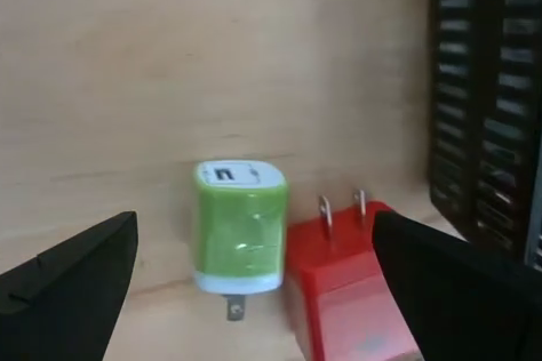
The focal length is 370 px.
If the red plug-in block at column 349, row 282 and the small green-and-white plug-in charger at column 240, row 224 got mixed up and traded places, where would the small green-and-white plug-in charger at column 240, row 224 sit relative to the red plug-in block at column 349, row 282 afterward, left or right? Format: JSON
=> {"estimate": "right"}
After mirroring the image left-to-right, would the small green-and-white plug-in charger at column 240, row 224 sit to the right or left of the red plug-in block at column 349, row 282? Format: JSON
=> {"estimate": "right"}
